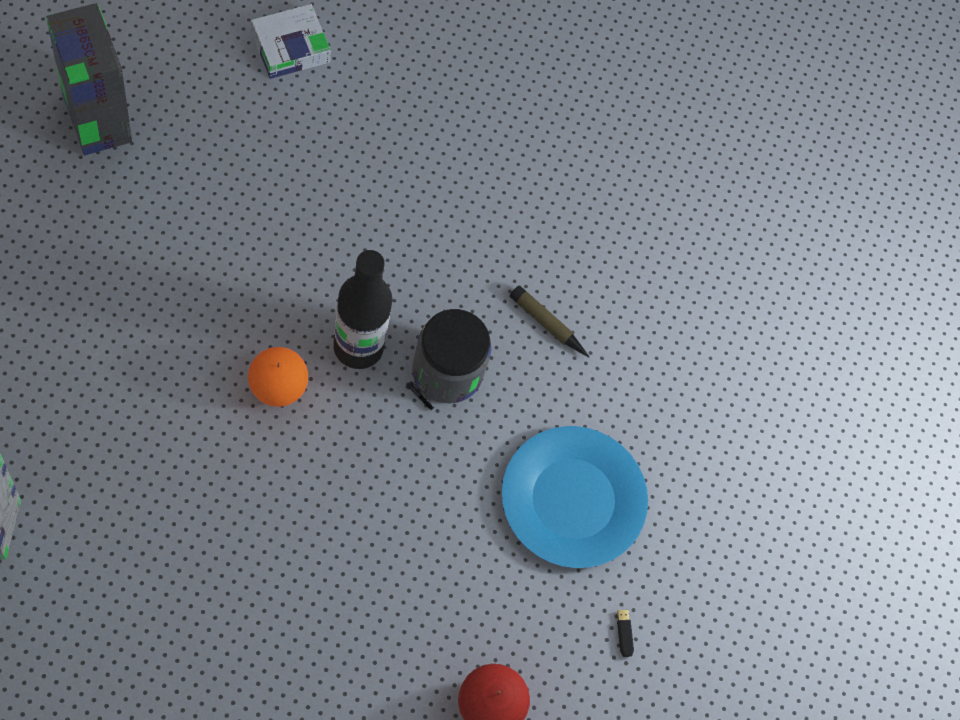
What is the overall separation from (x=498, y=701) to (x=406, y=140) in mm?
721

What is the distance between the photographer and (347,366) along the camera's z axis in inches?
78.08

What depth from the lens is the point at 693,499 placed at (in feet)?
6.47

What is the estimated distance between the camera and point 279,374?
1903mm

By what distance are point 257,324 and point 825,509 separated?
705 millimetres

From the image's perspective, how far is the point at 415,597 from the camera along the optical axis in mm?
1890

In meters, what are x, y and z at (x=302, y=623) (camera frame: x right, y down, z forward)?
(-0.196, 0.291, 1.863)

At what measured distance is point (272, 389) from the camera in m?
1.90

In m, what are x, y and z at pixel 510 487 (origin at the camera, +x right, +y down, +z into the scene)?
(0.035, 0.147, 1.938)

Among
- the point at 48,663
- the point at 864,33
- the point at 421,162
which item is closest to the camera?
the point at 48,663

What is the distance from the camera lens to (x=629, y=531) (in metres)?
1.94

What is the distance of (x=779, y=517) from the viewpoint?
1978 mm

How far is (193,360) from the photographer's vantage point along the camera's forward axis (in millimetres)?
1963

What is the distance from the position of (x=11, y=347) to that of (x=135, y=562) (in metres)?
0.30

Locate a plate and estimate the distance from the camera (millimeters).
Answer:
(575,496), 1953 millimeters

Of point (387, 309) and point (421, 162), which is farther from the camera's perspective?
point (421, 162)

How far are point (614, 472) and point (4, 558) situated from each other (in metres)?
0.69

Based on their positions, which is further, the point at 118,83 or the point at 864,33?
the point at 864,33

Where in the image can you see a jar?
(451, 356)
